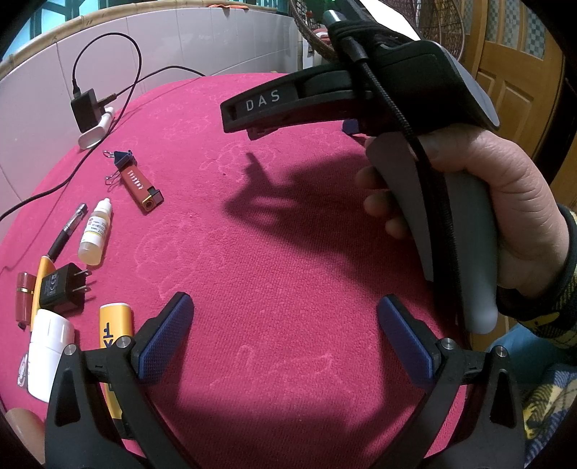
the blue binder clip at (x=122, y=158) compared to the dropper bottle at (x=96, y=233), nearer ... the dropper bottle
direct distance the dropper bottle at (x=96, y=233)–the yellow tube at (x=118, y=322) ... 7.6 cm
foreground pick, the yellow tube at (x=118, y=322) vs the red lighter at (x=141, y=187) ... the yellow tube
the point at (x=382, y=241) vs the point at (x=101, y=308) nearer ... the point at (x=101, y=308)
the pink tablecloth at (x=274, y=253) z-depth ... 13.4 cm
further back: the point at (x=310, y=411) or the point at (x=170, y=201) ... the point at (x=170, y=201)
